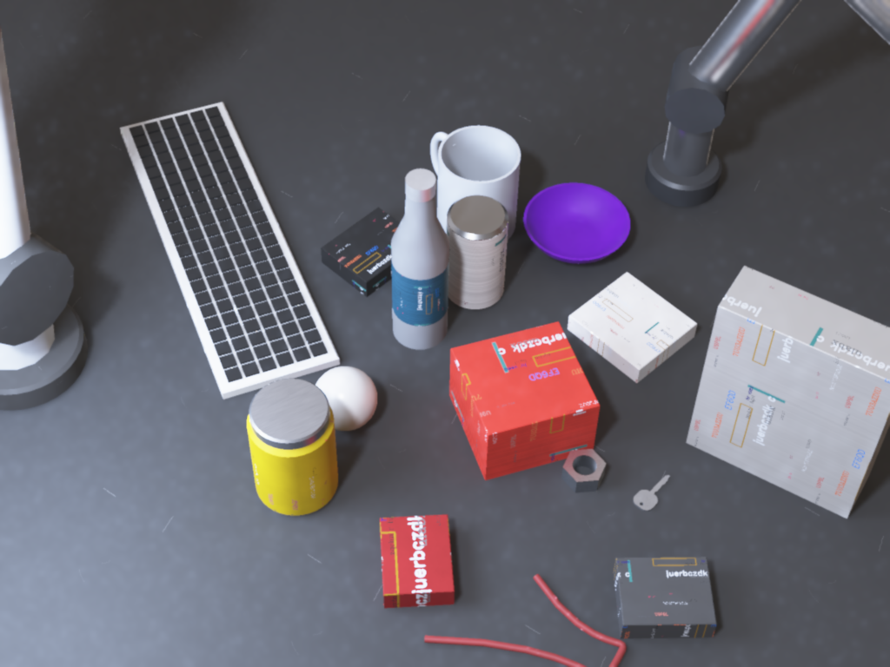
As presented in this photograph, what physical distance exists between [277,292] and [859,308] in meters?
0.649

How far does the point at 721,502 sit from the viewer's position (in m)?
1.556

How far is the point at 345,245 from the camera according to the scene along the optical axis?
1.736 metres

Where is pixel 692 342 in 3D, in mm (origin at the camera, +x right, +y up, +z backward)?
(271, -10, -1688)

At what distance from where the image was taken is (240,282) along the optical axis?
1711 millimetres

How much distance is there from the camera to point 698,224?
1.801 metres

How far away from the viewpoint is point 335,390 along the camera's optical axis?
156.0 cm

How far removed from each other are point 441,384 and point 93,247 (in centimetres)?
44.3

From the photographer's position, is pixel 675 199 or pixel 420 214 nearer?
pixel 420 214

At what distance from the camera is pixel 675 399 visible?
64.47 inches

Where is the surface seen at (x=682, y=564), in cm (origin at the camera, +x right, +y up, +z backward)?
(22.8, -22.2, -147.8)

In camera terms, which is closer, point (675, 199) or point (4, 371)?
point (4, 371)

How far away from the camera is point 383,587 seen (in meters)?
1.459

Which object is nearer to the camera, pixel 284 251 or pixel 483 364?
pixel 483 364

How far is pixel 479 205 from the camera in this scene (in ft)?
5.400

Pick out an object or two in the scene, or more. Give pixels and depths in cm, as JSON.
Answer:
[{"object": "bottle", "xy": [420, 267], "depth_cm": 157.2}, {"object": "keyboard", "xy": [228, 251], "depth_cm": 174.0}]

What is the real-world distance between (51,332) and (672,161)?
28.65 inches

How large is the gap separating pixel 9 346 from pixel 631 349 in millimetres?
649
